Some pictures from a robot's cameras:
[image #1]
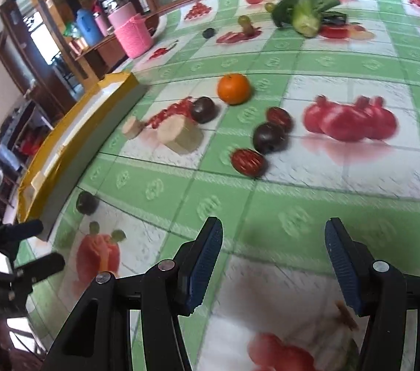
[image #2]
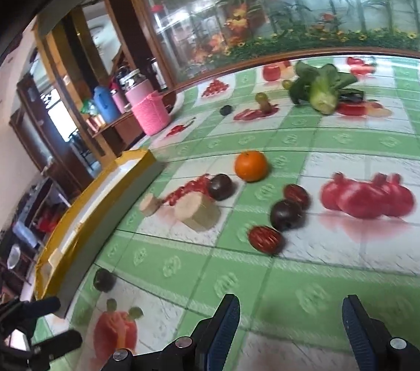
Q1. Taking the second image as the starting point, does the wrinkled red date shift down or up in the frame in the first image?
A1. up

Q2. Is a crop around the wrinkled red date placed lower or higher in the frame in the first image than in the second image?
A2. higher

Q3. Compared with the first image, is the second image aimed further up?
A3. yes

